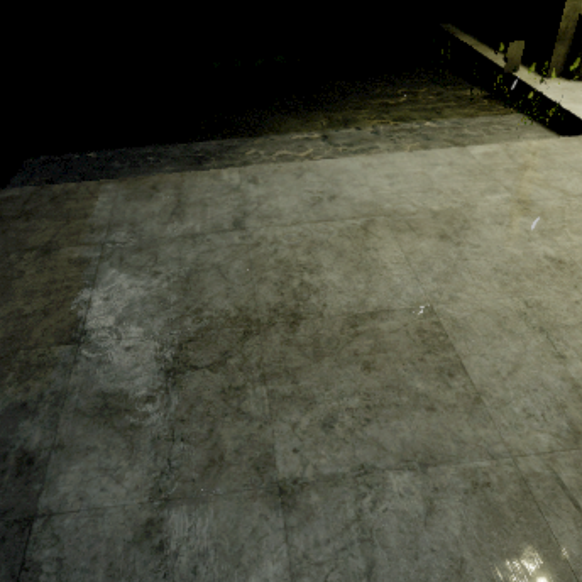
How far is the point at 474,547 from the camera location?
8.57 ft

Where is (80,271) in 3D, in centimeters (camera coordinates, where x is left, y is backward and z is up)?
(173, -436, 17)

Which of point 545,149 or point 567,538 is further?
point 545,149

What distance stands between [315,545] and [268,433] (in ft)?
2.21

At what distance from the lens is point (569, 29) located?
25.8 ft

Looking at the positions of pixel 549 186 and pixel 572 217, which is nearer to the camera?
pixel 572 217

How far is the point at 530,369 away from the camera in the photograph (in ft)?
11.3

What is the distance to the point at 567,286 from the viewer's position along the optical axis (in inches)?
160

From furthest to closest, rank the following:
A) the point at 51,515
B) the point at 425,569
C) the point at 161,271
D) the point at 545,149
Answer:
1. the point at 545,149
2. the point at 161,271
3. the point at 51,515
4. the point at 425,569

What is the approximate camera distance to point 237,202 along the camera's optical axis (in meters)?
5.16

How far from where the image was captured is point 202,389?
337cm

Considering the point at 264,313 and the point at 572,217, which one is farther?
the point at 572,217

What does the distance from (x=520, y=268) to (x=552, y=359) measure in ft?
3.16

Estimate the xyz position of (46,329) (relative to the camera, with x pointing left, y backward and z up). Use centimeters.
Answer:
(176, -383, -27)

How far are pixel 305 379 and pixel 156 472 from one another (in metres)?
1.04

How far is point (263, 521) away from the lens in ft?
8.91

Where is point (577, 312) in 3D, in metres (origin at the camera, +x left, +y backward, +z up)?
(-1.98, -3.85, -0.14)

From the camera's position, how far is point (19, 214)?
5109 mm

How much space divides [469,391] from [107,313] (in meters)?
2.54

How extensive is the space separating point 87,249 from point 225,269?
128 cm

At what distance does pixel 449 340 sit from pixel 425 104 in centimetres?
641

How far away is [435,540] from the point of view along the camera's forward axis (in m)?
2.64

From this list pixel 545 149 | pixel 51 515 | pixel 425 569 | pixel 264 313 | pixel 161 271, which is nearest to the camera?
pixel 425 569
